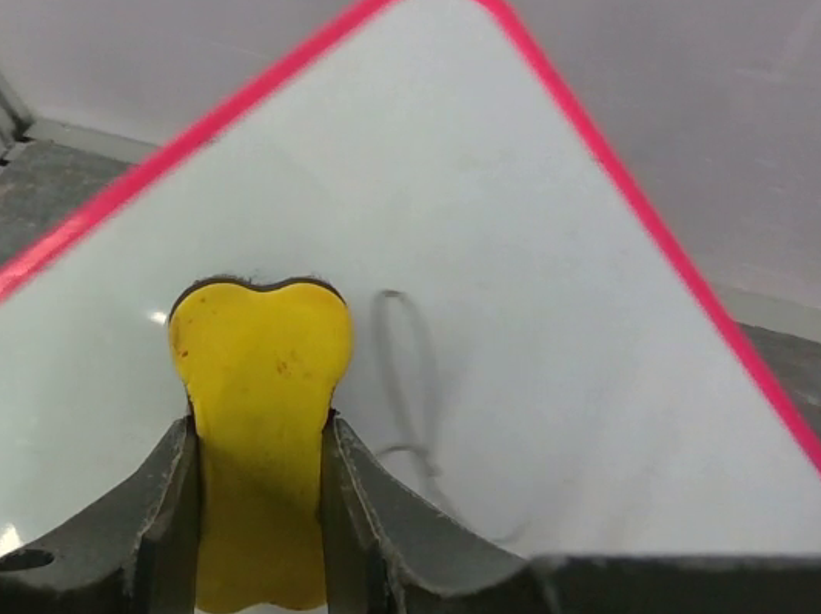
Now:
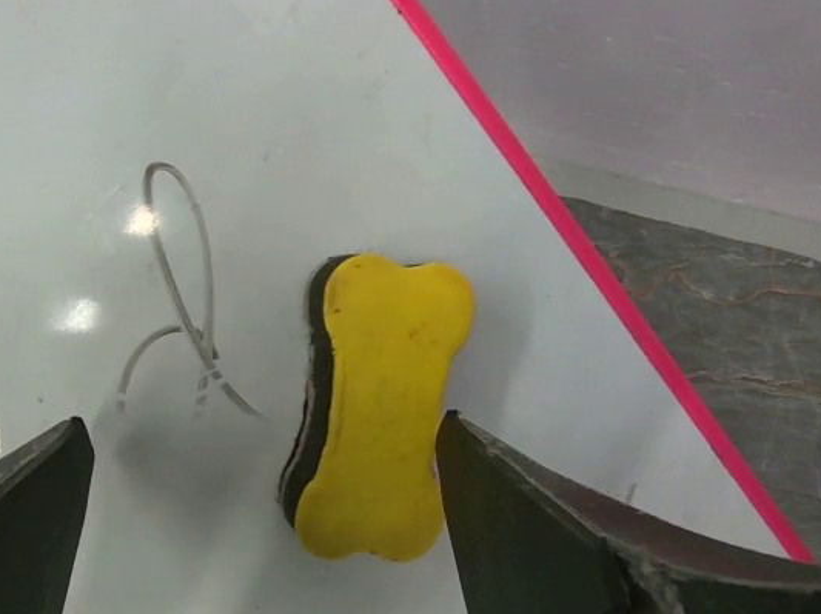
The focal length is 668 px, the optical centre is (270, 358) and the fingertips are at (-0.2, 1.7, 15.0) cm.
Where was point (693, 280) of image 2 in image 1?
[798, 386]
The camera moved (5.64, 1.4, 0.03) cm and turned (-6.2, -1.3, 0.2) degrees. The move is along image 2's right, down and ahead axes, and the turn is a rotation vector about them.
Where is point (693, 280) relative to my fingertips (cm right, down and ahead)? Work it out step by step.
In image 1: (798, 386)
Lens distortion: small
Corrected for the turn = (798, 386) rotated by (6.2, 1.3, -0.2) degrees = (824, 312)
Disparity in x = 824 - 693 = 131 px
Pixels from centre = 824 - 270 = 554 px
Depth = (focal length * move right - pixels from centre * move ahead) / disparity = (668 * 5.64 - 554 * 0.03) / 131 = (3767.52 - 16.62) / 131 = 3750.9 / 131 = 28.6 cm
Right of the camera ~ 18.3 cm
Down from the camera ~ -3.3 cm
Offset = (right, down, depth) - fingertips = (18.3, -3.3, 28.6) - (-0.2, 1.7, 15.0) = (18.5, -5.0, 13.6) cm
Between the fingers? no
